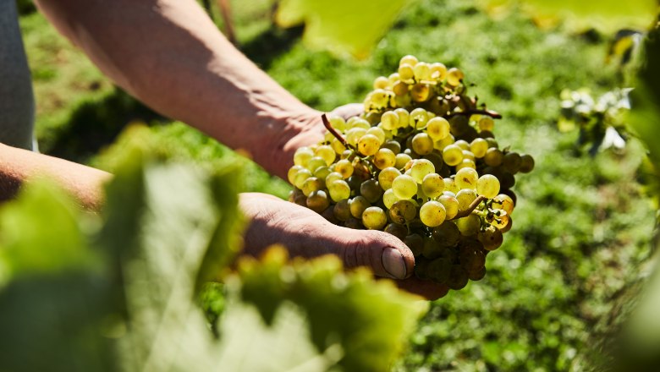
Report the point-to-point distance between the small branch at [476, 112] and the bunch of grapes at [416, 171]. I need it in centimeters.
10.7 centimeters
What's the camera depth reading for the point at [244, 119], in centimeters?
90.9 centimeters
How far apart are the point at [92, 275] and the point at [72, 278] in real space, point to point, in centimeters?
0.7 centimeters
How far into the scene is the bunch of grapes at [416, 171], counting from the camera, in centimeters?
62.9 centimeters
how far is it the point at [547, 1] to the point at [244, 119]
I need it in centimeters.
56.8 centimeters
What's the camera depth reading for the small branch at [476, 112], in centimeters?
70.9 centimeters
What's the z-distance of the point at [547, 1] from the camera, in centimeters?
36.7 centimeters
